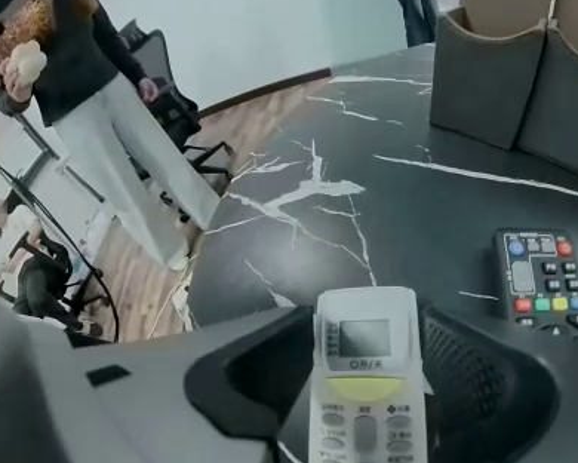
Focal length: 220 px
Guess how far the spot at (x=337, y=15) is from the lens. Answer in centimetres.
About 137.2 centimetres.
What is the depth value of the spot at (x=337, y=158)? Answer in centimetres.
The camera is 20.1 centimetres from the spot at (x=337, y=158).
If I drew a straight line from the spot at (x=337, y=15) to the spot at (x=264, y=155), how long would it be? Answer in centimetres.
I get 207.4 centimetres.
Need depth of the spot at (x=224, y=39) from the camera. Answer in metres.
1.738 metres, roughly.
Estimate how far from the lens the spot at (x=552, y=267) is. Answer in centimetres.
Close to 6.3 centimetres.
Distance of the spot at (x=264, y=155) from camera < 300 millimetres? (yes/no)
yes
